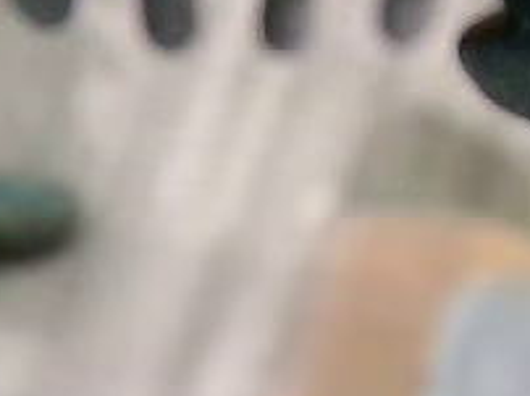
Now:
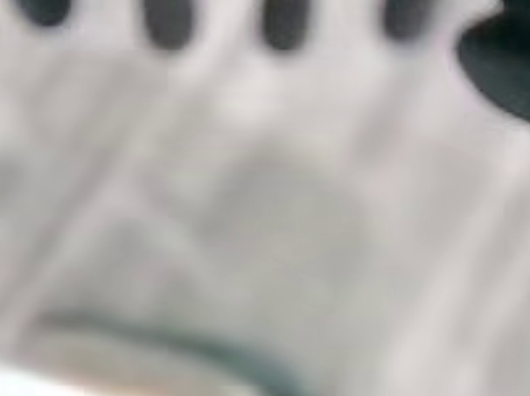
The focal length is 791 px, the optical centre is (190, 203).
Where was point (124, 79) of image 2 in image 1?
out of view
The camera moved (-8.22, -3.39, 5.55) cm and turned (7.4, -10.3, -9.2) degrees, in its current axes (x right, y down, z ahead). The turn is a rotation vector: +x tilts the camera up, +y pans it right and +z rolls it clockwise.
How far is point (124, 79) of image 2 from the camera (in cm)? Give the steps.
Same point in image 1: out of view, so can't triangulate
Depth ≈ 52.6 cm
